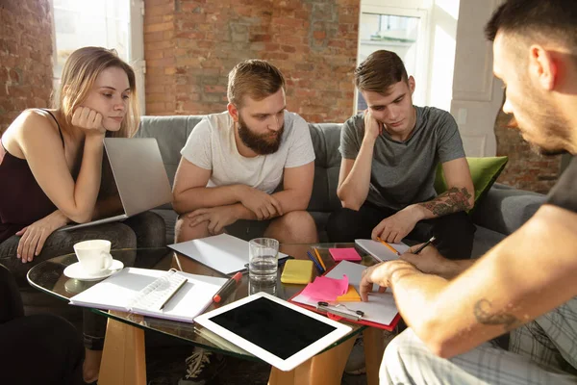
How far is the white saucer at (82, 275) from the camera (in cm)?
107.3
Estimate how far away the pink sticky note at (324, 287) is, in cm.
99.9
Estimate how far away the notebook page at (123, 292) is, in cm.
98.2
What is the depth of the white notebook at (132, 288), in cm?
95.6
